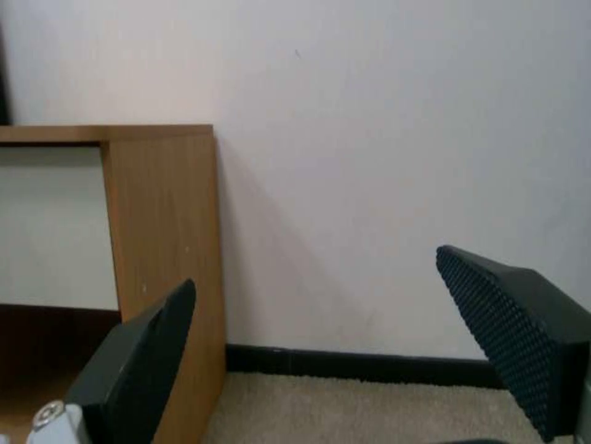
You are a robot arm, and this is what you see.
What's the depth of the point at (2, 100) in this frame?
I'd say 65.2 centimeters.
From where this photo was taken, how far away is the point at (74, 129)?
Depth: 29.4 centimeters.
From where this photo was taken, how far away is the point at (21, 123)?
The depth is 66.6 centimeters.
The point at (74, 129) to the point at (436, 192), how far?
Estimated: 58.7 centimeters.
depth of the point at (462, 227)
It's 60.3 centimeters away.
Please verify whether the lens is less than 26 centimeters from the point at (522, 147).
No
